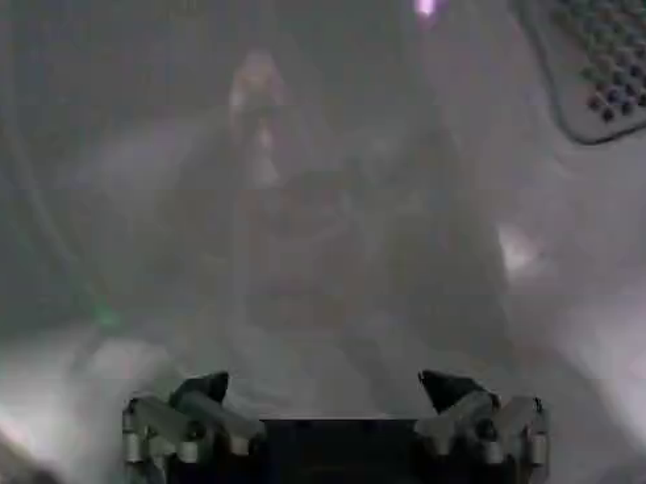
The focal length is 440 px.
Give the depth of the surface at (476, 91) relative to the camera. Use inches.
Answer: Roughly 9.5 inches.
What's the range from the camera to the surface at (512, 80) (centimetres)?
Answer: Close to 24.1 centimetres.
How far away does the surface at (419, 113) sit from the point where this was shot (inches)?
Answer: It's 9.6 inches away.
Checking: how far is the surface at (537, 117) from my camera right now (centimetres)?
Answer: Its depth is about 24.4 centimetres.
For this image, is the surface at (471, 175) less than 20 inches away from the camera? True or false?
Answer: True
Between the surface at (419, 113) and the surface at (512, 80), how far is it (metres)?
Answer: 0.052 metres
